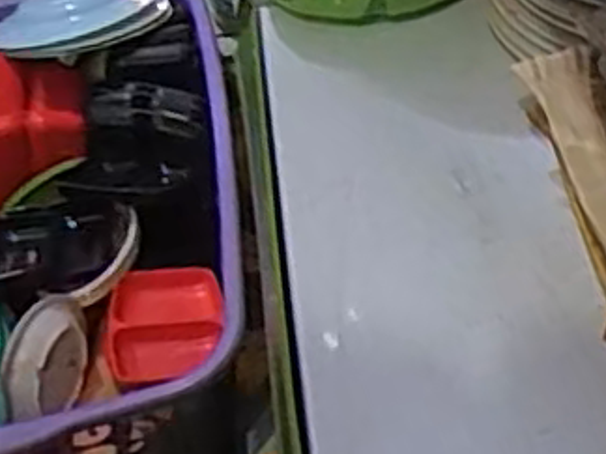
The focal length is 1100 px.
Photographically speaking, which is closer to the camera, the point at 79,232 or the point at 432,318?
the point at 432,318

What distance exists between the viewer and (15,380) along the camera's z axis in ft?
2.414

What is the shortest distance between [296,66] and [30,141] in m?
0.225

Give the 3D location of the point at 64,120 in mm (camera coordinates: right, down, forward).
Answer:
(-184, -83, 857)

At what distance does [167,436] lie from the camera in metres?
0.795

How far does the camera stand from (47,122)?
2.817 ft

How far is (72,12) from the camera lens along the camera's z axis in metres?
0.867

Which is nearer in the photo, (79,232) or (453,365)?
(453,365)

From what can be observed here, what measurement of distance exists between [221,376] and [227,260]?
12.9 cm

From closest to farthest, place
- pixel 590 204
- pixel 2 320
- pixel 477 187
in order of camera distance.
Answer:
1. pixel 590 204
2. pixel 477 187
3. pixel 2 320

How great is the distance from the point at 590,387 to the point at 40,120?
18.94 inches

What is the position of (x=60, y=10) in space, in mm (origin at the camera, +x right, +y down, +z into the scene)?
(-192, -172, 873)

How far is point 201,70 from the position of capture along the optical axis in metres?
0.868

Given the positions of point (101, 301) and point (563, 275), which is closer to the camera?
point (563, 275)

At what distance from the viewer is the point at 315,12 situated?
2.521 feet

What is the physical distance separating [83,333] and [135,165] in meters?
0.153

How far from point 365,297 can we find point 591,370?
0.127 metres

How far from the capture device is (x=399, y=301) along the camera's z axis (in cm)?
60.9

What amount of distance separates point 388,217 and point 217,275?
7.69 inches

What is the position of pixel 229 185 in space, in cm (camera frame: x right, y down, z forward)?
(-5.7, -3.2, 85.5)

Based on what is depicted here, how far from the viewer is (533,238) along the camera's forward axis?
2.091 feet

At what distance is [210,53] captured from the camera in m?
0.915

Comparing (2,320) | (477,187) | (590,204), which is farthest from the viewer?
(2,320)
